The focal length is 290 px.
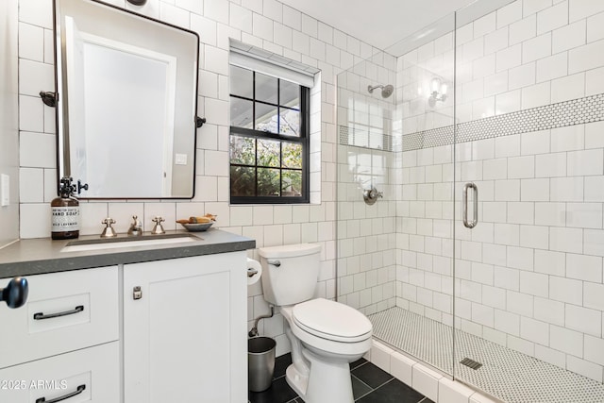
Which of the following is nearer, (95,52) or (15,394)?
(15,394)

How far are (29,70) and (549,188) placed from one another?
2.81 meters

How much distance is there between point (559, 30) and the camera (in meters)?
1.76

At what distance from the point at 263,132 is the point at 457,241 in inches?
64.9

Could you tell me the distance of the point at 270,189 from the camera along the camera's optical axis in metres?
2.14

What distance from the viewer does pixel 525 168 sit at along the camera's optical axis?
1914mm

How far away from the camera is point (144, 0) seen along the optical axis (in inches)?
57.9

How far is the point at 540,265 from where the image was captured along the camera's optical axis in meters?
1.86

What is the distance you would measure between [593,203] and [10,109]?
2854 mm

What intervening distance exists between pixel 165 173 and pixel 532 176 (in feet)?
7.36

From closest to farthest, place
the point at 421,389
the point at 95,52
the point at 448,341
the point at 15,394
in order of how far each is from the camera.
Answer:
the point at 15,394 → the point at 95,52 → the point at 421,389 → the point at 448,341

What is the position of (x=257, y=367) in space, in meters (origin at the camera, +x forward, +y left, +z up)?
(1.65, 0.25, -0.94)

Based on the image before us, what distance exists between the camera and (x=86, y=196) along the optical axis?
137 centimetres

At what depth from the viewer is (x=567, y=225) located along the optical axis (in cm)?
174

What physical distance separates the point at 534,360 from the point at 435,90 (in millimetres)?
1970

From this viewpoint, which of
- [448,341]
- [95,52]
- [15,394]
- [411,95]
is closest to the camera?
[15,394]

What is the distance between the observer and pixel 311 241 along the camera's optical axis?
7.11ft

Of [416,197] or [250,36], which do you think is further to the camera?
[416,197]

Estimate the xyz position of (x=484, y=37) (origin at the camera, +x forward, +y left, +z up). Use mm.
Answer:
(2135, -1339, 1204)

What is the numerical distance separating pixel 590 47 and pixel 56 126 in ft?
9.17

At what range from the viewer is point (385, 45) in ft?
8.44

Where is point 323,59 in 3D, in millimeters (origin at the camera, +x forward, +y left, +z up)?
(2219, -162, 1079)
